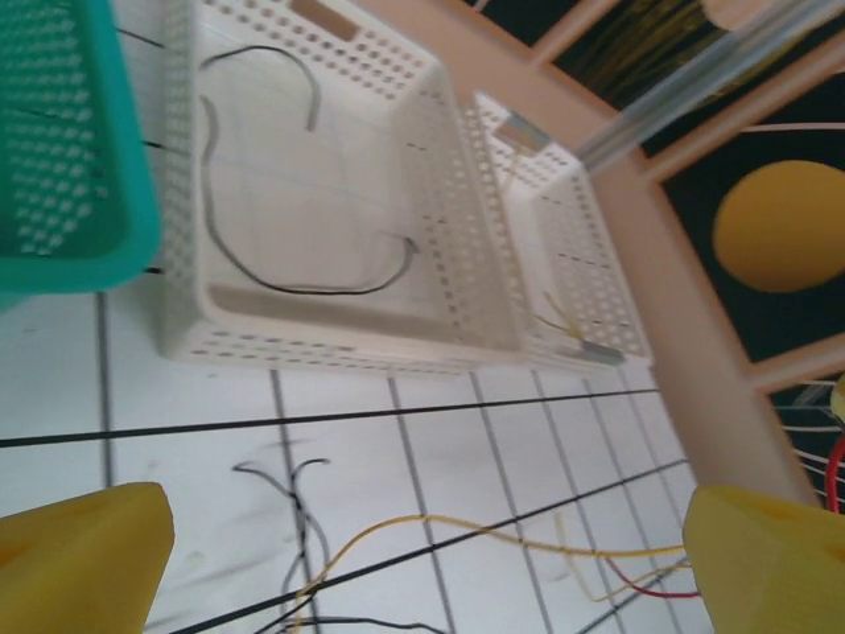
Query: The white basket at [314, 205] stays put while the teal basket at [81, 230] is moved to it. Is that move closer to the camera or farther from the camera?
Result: farther
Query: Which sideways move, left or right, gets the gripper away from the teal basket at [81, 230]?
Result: right
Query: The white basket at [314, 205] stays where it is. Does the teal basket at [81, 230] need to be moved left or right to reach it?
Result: right
